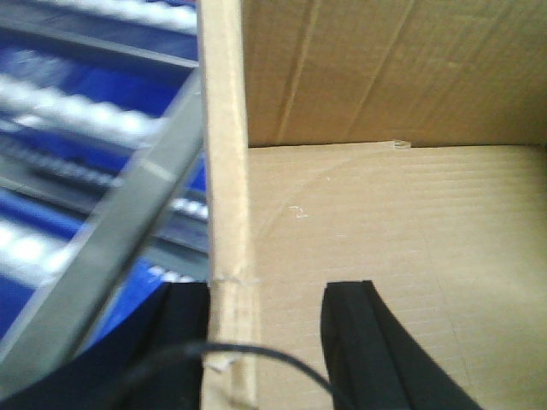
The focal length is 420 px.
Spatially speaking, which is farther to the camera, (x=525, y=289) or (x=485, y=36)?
(x=525, y=289)

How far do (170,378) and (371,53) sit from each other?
233mm

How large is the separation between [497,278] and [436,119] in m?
0.126

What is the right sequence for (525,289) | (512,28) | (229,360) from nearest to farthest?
(229,360), (512,28), (525,289)

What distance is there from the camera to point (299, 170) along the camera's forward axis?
13.35 inches

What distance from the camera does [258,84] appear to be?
275 millimetres

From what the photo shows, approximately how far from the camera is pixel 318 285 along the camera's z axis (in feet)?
0.968

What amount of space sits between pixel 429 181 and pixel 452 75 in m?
0.093

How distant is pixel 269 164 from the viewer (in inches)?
13.27

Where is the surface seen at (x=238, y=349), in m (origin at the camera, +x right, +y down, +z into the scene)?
(-0.005, 0.033, 0.085)

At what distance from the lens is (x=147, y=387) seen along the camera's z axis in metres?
0.072

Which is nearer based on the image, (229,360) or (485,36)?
(229,360)

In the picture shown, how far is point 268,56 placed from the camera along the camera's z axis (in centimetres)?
25.4

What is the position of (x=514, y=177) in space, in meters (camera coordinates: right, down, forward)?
(0.208, -0.009, 0.353)

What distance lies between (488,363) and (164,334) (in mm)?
274

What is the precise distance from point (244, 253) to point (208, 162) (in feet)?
0.082

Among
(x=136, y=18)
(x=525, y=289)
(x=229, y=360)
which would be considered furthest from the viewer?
(x=136, y=18)

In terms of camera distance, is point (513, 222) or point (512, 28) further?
point (513, 222)

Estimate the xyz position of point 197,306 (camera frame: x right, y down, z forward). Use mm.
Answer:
(-15, 27, 96)

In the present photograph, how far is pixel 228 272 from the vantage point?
94 millimetres

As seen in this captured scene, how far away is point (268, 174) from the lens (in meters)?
0.333

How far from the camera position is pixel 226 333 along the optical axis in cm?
8.7

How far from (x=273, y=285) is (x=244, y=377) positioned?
0.212m
